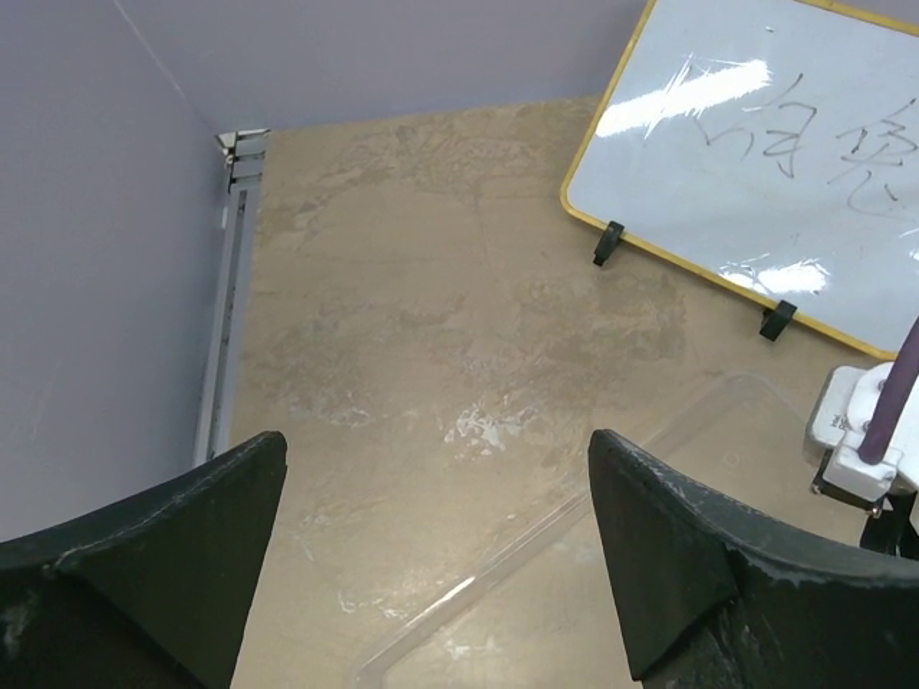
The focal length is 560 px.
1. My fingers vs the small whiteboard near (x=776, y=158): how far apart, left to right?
Right: 9.8 inches
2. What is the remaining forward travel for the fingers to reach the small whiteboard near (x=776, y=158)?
About 12.3 inches
